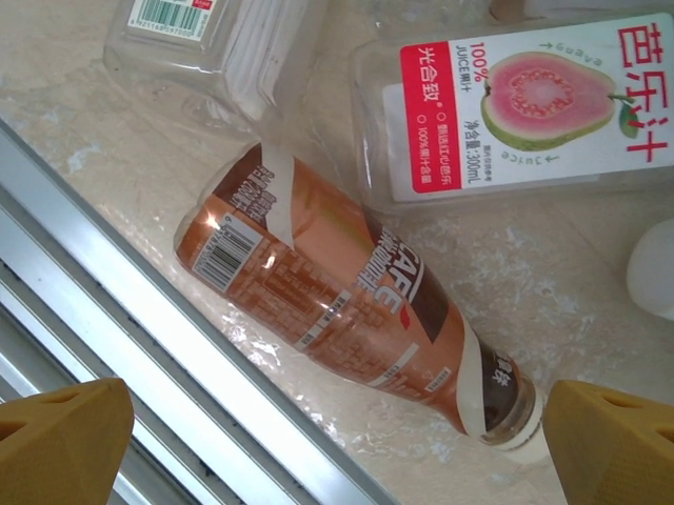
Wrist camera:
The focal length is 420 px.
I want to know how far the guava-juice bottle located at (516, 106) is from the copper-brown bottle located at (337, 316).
Around 9.4 cm.

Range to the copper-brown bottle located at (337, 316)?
Around 13.6 cm.

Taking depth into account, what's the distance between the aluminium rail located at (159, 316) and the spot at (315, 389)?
Around 8.3 cm.

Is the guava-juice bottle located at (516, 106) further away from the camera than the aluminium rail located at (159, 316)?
No.

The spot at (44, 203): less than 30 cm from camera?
Yes.

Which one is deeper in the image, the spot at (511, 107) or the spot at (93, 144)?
The spot at (93, 144).

